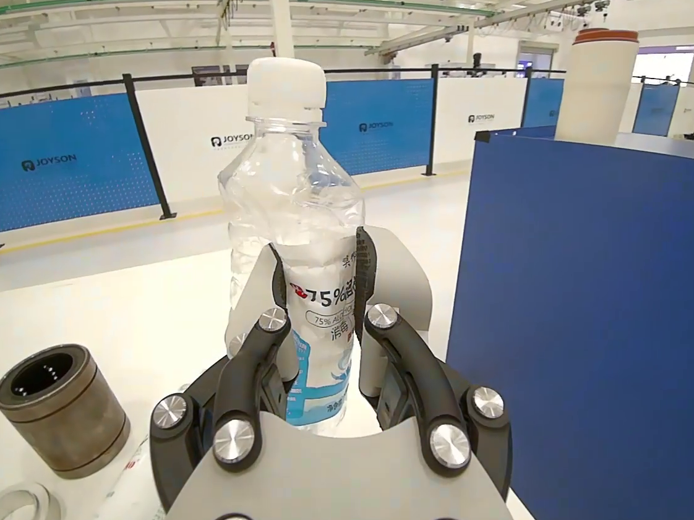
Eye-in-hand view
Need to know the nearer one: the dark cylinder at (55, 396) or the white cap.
The white cap is closer to the camera.
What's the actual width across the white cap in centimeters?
Close to 2.5 cm.
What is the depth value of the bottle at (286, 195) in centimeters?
Close to 10.3 cm.
